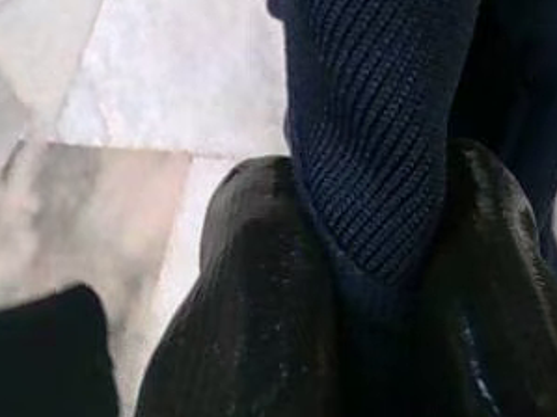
please estimate depth for point (494, 269)
Round it.

It's about 6 cm away.

Which lies at the greater depth: point (358, 21) or point (21, 99)?

Point (21, 99) is further away.

I want the one farther from the camera, point (133, 205) or point (468, 174).

I think point (133, 205).

